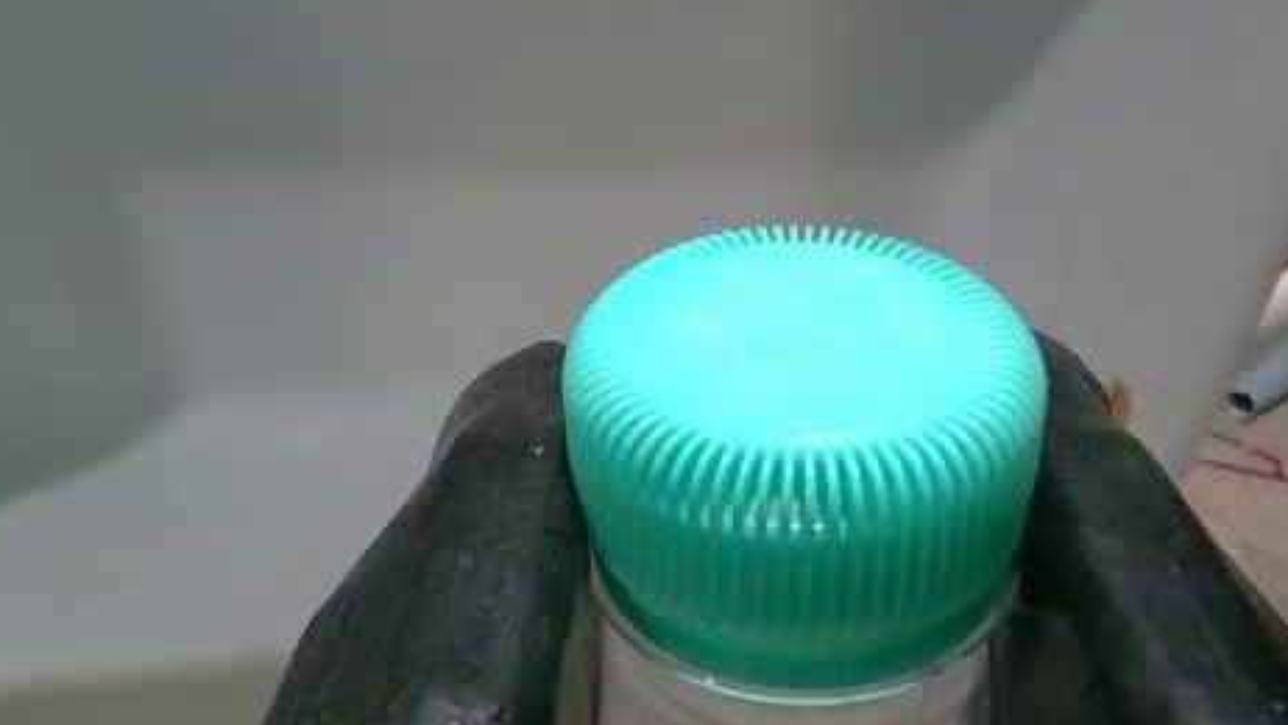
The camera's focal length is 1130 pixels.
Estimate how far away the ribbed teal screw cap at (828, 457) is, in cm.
6.8
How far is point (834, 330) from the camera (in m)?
0.072
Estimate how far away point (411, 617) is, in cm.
6.1
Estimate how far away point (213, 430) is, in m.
0.263
